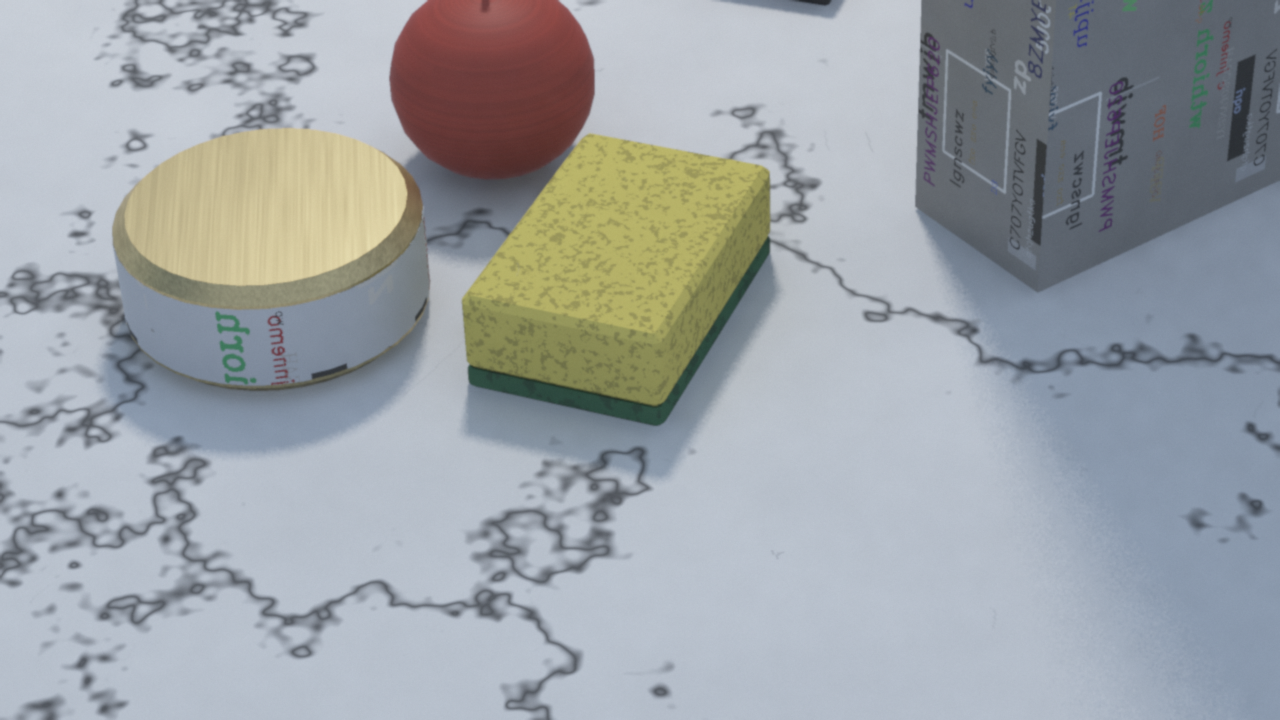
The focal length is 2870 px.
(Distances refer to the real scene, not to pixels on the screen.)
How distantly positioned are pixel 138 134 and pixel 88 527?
18.7 cm

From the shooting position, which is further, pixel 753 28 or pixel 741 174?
pixel 753 28

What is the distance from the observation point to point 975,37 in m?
0.778

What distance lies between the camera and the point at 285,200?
78.5 cm

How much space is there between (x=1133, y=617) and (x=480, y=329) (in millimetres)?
188

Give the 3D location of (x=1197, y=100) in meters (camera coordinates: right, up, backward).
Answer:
(0.155, 0.072, -0.798)

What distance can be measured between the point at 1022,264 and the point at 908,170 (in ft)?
0.215

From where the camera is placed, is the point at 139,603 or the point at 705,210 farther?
the point at 705,210

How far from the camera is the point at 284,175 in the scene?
0.795 meters

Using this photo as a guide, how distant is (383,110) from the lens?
2.911 ft

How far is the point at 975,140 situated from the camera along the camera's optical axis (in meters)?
0.796

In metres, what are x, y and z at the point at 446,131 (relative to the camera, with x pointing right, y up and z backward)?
(-0.056, 0.066, -0.825)

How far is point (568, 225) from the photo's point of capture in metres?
0.781

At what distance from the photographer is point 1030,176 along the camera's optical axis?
0.781 meters

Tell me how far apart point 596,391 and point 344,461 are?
6.8cm

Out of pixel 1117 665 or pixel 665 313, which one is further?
pixel 665 313

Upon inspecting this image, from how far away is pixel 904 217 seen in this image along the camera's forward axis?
0.831m

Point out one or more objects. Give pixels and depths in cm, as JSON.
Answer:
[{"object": "sponge", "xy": [618, 278], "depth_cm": 76.0}]
